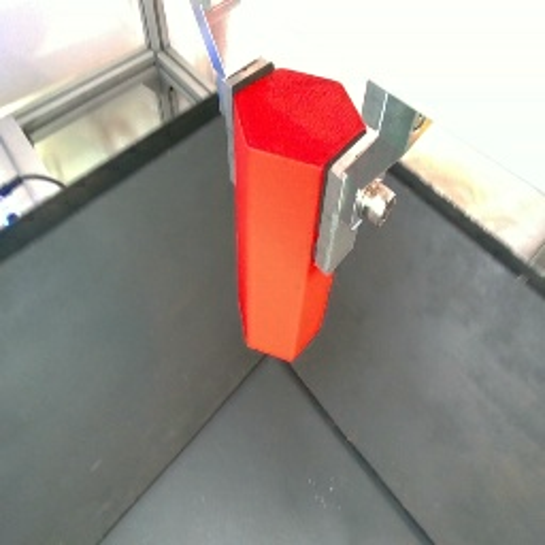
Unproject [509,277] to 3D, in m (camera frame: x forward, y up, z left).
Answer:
(0.300, -0.002, -0.222)

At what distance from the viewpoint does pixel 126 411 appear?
32.3 cm

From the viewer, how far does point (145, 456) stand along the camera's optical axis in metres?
0.336

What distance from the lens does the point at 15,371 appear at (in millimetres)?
273

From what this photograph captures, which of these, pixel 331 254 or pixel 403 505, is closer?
pixel 331 254

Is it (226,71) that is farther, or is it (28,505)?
(28,505)

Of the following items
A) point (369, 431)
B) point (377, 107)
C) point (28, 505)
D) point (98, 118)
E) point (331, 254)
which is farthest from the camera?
point (98, 118)

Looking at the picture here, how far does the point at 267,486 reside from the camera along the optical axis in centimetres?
35.1

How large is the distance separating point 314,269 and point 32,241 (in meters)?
0.289

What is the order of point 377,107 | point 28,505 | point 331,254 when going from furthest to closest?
1. point 28,505
2. point 331,254
3. point 377,107

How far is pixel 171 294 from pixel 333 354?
18.3cm

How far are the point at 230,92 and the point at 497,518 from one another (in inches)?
13.99

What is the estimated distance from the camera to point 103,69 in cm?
71.7

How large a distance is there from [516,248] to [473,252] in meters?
0.105

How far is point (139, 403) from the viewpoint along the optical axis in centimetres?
32.9

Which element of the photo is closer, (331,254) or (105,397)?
(331,254)

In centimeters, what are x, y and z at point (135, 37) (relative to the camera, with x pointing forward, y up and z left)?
(78.7, 42.5, 31.2)

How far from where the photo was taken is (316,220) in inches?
4.75

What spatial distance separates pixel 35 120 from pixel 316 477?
27.64 inches

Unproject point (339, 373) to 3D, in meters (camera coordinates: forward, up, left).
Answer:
(0.370, -0.082, -0.082)

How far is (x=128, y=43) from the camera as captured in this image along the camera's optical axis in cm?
78.4

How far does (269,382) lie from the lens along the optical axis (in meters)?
0.401

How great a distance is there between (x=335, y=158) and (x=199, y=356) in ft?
0.930
